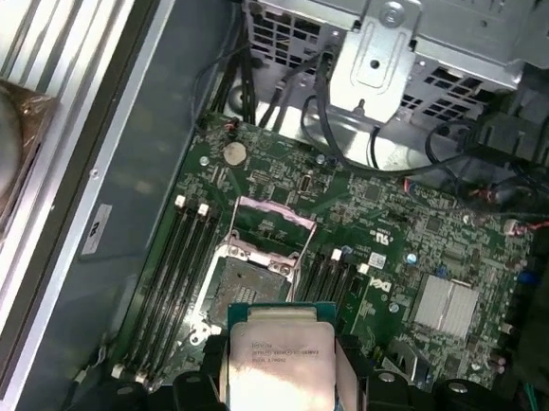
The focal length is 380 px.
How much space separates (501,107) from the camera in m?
0.259

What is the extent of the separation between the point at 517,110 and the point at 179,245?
0.887 ft

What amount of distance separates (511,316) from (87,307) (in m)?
0.330

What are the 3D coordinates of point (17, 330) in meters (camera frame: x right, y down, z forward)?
(-0.119, 0.058, 0.169)

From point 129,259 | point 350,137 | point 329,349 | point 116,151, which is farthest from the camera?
point 350,137

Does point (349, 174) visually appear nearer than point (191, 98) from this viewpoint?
No

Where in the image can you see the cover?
(277, 207)

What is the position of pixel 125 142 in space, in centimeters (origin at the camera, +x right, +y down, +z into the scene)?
(-7.6, -3.2, 18.9)

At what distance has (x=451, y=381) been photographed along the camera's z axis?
0.359 feet

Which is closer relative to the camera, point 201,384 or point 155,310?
point 201,384

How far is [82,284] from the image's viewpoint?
0.220 meters

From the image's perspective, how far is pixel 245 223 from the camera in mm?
323

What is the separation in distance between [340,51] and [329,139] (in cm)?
6.2

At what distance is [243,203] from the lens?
1.055 feet

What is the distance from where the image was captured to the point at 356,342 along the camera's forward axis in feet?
0.476

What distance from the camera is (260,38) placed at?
1.002ft

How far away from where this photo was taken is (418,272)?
323 millimetres

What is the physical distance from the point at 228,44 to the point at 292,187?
140 millimetres
